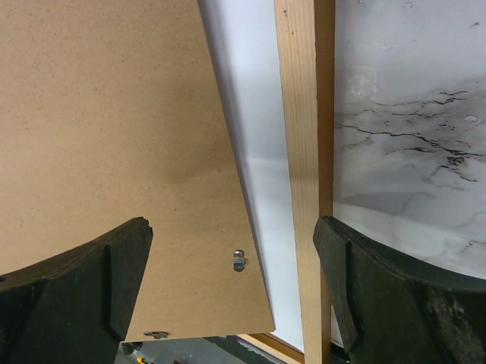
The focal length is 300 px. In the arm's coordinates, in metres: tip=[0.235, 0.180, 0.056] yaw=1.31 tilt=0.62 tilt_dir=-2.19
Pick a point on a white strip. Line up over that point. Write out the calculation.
White strip: at (250, 136)
Where the gripper would land: (275, 178)
Gap right in the image ≈ -0.017 m
Gap up in the image ≈ 0.024 m
Image right, in the arm's axes = (cos(yaw), sin(yaw)) = (cos(1.31), sin(1.31)) = (0.258, 0.966)
Image up, in the arm's axes = (-sin(yaw), cos(yaw)) = (-0.966, 0.258)
Move = gap right × image right + gap up × image up = -0.017 × (0.258, 0.966) + 0.024 × (-0.966, 0.258) = (-0.028, -0.010) m
Target = tip + move = (0.235, 0.180) + (-0.028, -0.010) = (0.207, 0.170) m
Length of the move = √((-0.028)² + (-0.010)²) = 0.030 m
Lined up before moving (within 0.02 m)? 0.030 ≥ 0.02, so no
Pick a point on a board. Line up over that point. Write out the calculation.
Board: at (114, 136)
Where the gripper would land: (275, 178)
Gap right in the image ≈ -0.087 m
Gap up in the image ≈ 0.021 m
Image right, in the arm's axes = (cos(yaw), sin(yaw)) = (cos(1.31), sin(1.31)) = (0.258, 0.966)
Image up, in the arm's axes = (-sin(yaw), cos(yaw)) = (-0.966, 0.258)
Move = gap right × image right + gap up × image up = -0.087 × (0.258, 0.966) + 0.021 × (-0.966, 0.258) = (-0.043, -0.079) m
Target = tip + move = (0.235, 0.180) + (-0.043, -0.079) = (0.192, 0.101) m
Length of the move = √((-0.043)² + (-0.079)²) = 0.090 m
Lined up before moving (within 0.02 m)? 0.090 ≥ 0.02, so no
